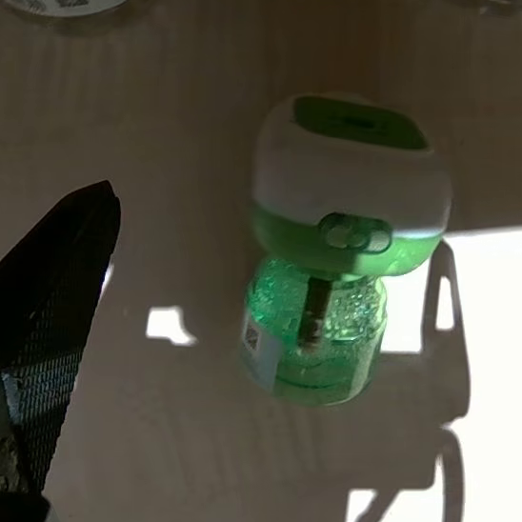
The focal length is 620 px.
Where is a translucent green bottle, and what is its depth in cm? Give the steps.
Location: (316, 318)
Edge pixels: (244, 321), (379, 348)
Span in the image = √((379 − 244)² + (348 − 321)²) = 138 px
Actual span ≈ 4.1 cm
Distance = focal length × actual span / span in the image = 620 × 4.1 / 138 = 18.4 cm
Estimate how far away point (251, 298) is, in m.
0.185
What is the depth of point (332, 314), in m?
0.179
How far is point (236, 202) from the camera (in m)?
0.228
